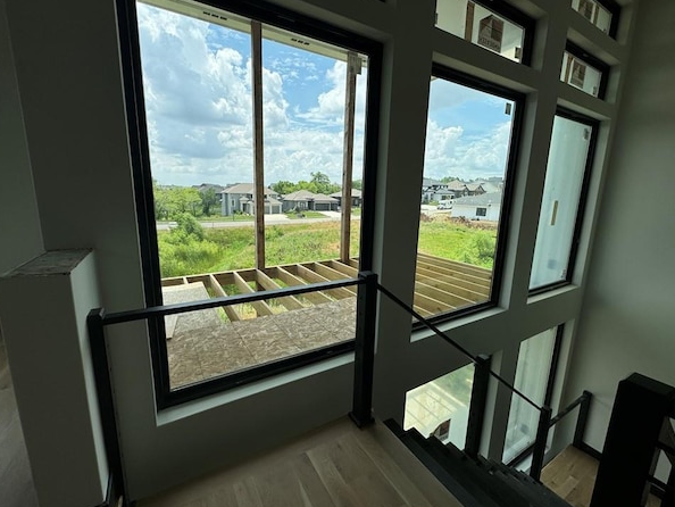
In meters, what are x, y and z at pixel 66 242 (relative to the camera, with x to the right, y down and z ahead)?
(-1.03, -0.04, 1.08)

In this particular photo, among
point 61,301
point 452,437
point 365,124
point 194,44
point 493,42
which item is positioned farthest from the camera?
point 452,437

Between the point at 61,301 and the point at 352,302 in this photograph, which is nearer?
the point at 61,301

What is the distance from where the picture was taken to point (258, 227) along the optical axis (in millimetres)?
1932

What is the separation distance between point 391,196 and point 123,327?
1578mm

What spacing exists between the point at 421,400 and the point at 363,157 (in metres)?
2.15

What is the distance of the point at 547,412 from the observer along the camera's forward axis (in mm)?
3033

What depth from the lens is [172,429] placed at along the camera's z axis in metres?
1.39

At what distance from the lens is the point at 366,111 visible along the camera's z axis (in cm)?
183

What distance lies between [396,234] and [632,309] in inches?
141

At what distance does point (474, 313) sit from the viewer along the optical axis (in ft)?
9.37

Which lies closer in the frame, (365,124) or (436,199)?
(365,124)

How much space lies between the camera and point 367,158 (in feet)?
6.13

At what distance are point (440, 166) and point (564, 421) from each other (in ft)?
13.9

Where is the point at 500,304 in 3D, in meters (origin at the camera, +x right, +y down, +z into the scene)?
(1.65, 0.51, 3.01)

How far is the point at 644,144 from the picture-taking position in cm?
331

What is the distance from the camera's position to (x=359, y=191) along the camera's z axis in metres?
1.96

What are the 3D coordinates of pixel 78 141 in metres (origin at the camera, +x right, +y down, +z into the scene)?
(-0.95, -0.41, 1.03)

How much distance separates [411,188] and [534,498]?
8.72ft

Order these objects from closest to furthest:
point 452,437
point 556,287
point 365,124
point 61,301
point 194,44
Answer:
point 61,301 → point 194,44 → point 365,124 → point 452,437 → point 556,287

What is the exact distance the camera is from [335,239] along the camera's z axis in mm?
2282

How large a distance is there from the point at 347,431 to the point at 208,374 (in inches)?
32.8

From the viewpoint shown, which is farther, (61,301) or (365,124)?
(365,124)
